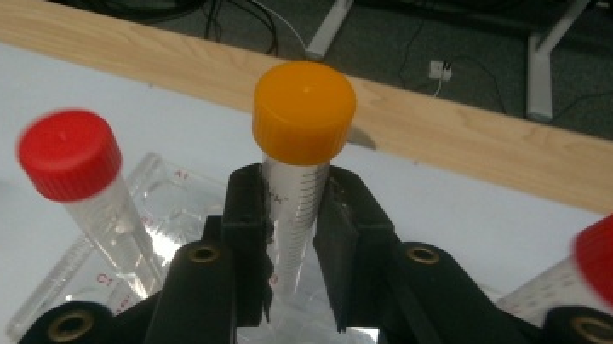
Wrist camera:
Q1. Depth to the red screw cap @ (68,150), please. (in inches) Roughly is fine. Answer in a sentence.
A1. Along the camera's viewing axis, the red screw cap @ (68,150) is 3 inches out.

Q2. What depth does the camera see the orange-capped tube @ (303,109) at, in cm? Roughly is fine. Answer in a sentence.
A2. The orange-capped tube @ (303,109) lies at roughly 7 centimetres from the camera.

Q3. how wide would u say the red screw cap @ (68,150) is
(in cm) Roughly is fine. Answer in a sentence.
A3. The real-world width of the red screw cap @ (68,150) is close to 2 centimetres.

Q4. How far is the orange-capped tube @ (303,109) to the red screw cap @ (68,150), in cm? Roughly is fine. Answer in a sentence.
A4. The segment joining the orange-capped tube @ (303,109) and the red screw cap @ (68,150) has a length of 5 centimetres.

